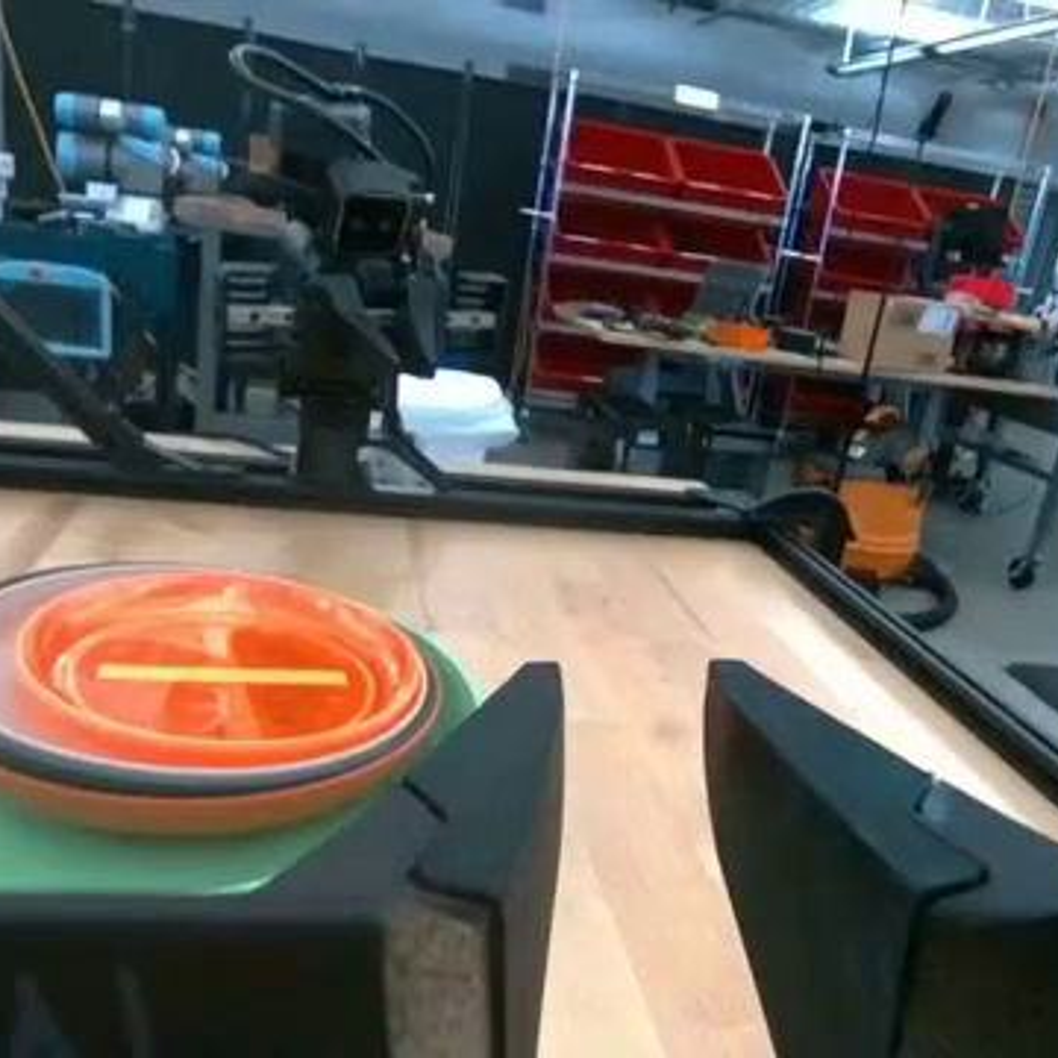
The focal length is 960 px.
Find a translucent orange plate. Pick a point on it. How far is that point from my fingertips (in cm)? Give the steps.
Where the fingertips would meet: at (627, 697), depth ≈ 10.9 cm
Translucent orange plate: at (201, 665), depth ≈ 39.2 cm
Ahead = object depth - fingertip depth = 39.2 - 10.9 = 28.3 cm
Right of the fingertips ≈ -14.8 cm
Down from the fingertips ≈ 3.5 cm
Distance = √(ahead² + right² + down²) = √(28.3² + (-14.8)² + 3.5²) = 32.1 cm
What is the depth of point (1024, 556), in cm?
364.6
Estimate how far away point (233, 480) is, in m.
0.712
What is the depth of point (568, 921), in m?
0.343
